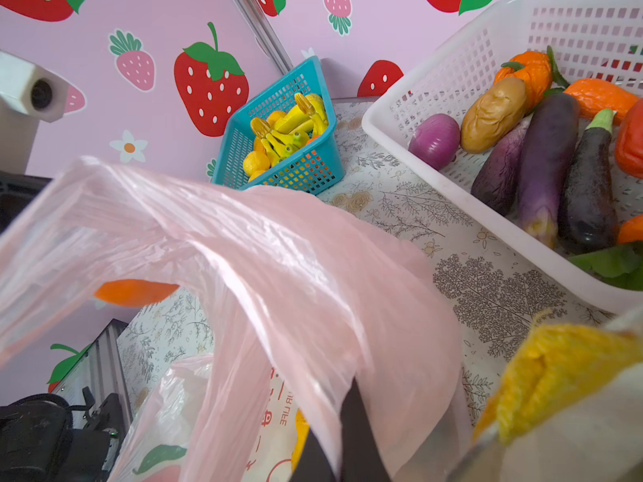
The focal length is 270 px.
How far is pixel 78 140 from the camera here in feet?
1.794

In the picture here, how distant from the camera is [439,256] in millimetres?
315

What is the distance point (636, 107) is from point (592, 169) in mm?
53

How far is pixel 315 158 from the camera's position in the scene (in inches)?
17.02

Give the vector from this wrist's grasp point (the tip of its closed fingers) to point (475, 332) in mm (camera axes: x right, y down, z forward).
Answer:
(145, 35, 160)

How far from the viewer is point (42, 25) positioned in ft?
1.575

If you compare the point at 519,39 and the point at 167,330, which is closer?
the point at 519,39

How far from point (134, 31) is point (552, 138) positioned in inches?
28.64

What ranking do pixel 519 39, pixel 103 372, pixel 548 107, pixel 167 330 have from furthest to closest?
pixel 103 372 > pixel 167 330 > pixel 519 39 > pixel 548 107

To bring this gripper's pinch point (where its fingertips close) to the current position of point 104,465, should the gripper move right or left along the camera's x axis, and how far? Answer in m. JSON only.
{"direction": "left", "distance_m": 0.311}

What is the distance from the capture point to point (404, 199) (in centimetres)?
39.2

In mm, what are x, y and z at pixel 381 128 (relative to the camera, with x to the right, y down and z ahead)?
(85, -146, 366)

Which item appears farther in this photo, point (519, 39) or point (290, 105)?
point (290, 105)

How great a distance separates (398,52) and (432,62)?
187 mm

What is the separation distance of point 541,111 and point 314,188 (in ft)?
1.101

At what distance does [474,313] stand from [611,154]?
0.201 m

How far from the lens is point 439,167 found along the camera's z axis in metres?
0.343

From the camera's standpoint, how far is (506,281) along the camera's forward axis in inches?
10.33

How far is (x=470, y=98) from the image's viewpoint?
38.3cm

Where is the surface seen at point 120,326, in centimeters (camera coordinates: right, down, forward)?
(-46.4, 18.6, 66.9)

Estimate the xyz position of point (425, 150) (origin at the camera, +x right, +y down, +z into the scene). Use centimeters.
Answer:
(13.5, -10.9, 33.7)

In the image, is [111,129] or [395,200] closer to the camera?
[395,200]

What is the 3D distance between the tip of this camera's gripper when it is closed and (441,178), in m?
0.203

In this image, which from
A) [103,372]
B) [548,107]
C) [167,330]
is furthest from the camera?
[103,372]

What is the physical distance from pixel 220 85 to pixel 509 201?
2.208 feet

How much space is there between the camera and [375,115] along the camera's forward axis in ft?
1.189

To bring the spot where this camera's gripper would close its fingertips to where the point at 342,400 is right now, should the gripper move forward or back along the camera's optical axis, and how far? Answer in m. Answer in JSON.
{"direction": "back", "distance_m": 0.017}
